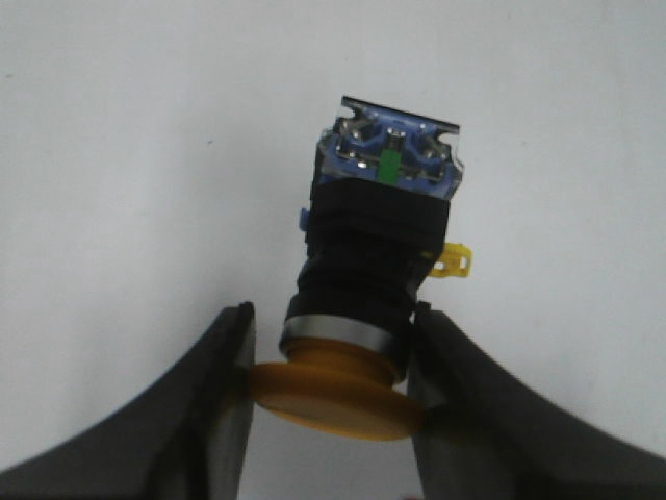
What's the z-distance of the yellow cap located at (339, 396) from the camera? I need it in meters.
Depth: 0.096 meters.
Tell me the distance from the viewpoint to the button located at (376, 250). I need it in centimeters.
About 11.6 centimeters.
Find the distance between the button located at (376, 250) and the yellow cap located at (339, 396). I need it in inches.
1.3 inches
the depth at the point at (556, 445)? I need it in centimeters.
About 6.4 centimeters from the camera.
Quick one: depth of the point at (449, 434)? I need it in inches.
Somewhere near 3.5 inches.
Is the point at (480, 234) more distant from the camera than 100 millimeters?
Yes
